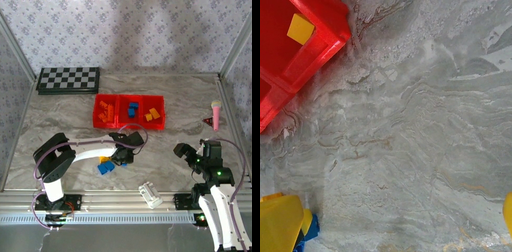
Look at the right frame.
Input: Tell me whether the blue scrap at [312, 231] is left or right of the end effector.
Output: left
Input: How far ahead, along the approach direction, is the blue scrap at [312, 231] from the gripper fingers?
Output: 13.3 cm
